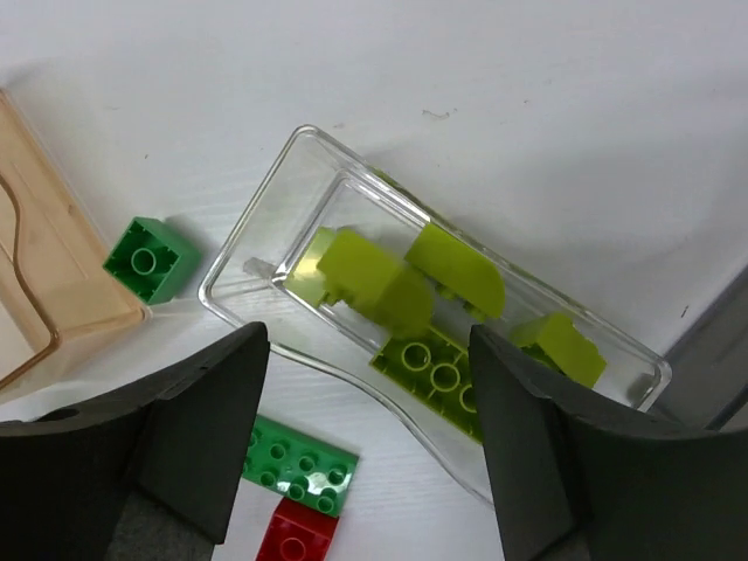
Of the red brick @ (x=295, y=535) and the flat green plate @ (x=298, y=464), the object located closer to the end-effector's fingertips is the flat green plate.
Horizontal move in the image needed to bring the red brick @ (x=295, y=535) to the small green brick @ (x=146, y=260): left.
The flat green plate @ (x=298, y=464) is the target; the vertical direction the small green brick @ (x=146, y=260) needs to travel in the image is down.
